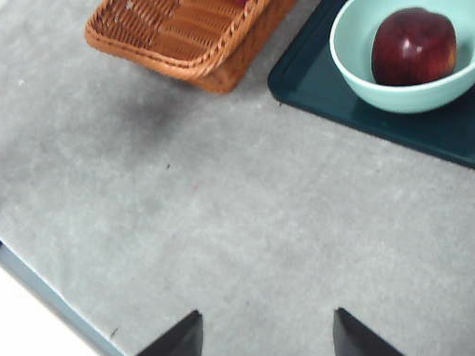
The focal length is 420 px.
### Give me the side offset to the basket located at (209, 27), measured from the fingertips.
6.1 cm to the left

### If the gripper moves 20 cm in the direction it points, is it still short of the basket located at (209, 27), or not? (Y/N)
Y

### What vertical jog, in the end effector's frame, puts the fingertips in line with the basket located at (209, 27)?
10.4 cm up

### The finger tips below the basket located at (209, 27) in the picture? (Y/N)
Y

